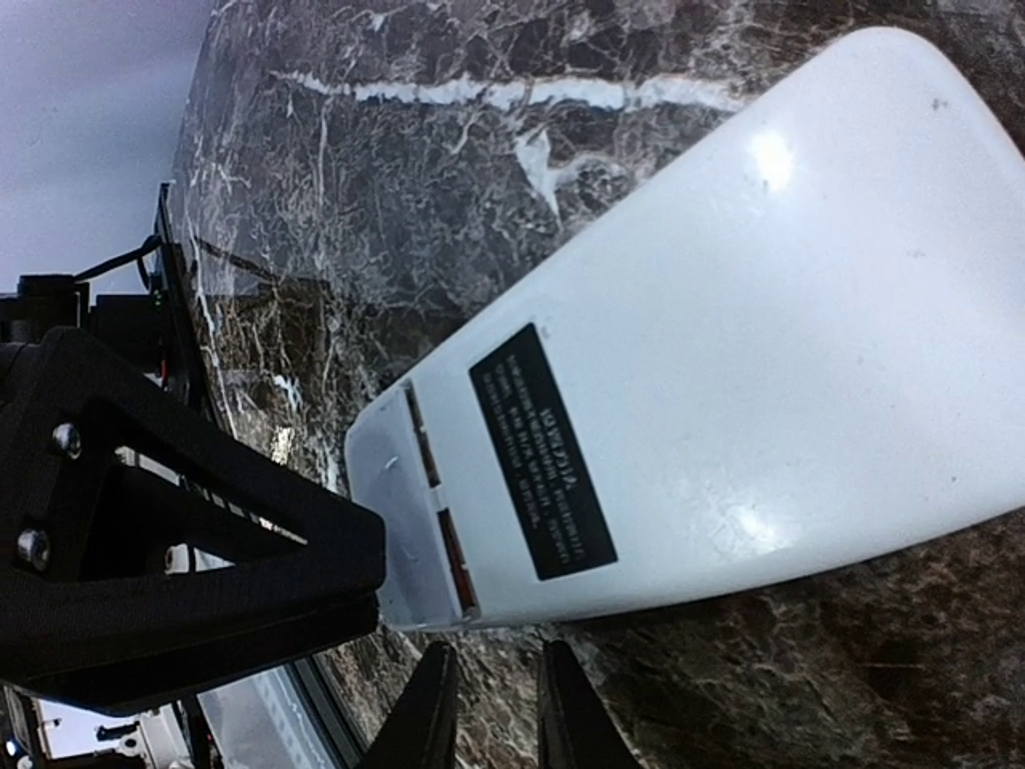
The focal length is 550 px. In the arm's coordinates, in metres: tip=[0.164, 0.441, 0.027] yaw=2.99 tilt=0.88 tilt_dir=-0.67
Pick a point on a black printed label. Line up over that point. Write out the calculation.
Black printed label: pixel (550, 484)
Going straight down, the gripper lands at: (558, 634)
Offset right in the picture ~ 0.013 m
Offset up in the picture ~ 0.038 m
Picture right, in the arm's axes = (cos(yaw), sin(yaw)) = (cos(2.99), sin(2.99)) = (-0.989, 0.151)
Picture up, in the arm's axes = (-sin(yaw), cos(yaw)) = (-0.151, -0.989)
Move = offset right * picture right + offset up * picture up = 0.013 * (-0.989, 0.151) + 0.038 * (-0.151, -0.989) = (-0.019, -0.036) m
Goal = tip + move = (0.164, 0.441) + (-0.019, -0.036) = (0.145, 0.405) m
Distance to move = sqrt((-0.019)**2 + (-0.036)**2) = 0.041 m
Lined up before the move (within 0.02 m)? 0.041 >= 0.02, so no
